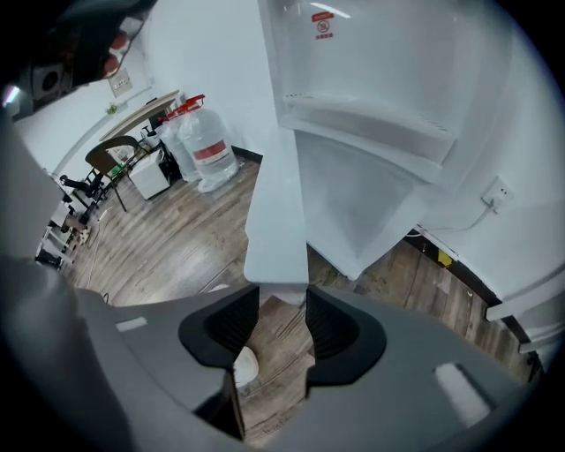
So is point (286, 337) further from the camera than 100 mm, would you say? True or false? true
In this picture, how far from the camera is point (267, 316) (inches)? 14.1 in
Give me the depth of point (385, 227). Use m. 0.231 m
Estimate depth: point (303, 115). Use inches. 6.5 in
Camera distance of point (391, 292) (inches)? 13.8 in
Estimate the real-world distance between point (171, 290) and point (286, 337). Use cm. 49.0 cm
